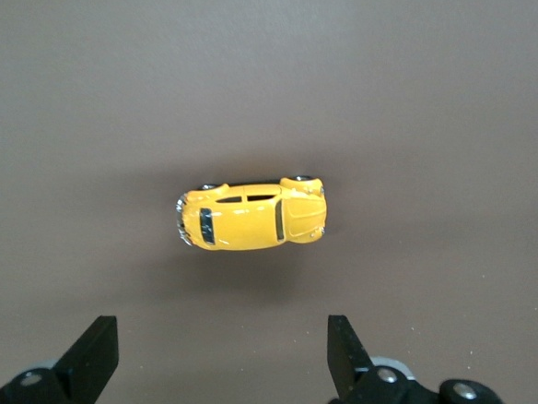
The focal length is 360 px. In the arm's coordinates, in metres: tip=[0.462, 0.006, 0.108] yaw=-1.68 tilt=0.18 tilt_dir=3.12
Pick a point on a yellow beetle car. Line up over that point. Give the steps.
Yellow beetle car: at (250, 215)
Spot straight below the gripper: (228, 245)
Error right in the picture ≈ 0.015 m
Error up in the picture ≈ 0.021 m
Picture right, in the arm's axes = (cos(yaw), sin(yaw)) = (cos(-1.68), sin(-1.68)) = (-0.109, -0.994)
Picture up, in the arm's axes = (-sin(yaw), cos(yaw)) = (0.994, -0.109)
Move = error right * picture right + error up * picture up = 0.015 * (-0.109, -0.994) + 0.021 * (0.994, -0.109) = (0.019, -0.017) m
Goal = tip + move = (0.462, 0.006) + (0.019, -0.017) = (0.481, -0.011) m
Distance to move = sqrt(0.019^2 + (-0.017)^2) = 0.025 m
Lined up to begin with (within 0.02 m)? 0.025 >= 0.02, so no
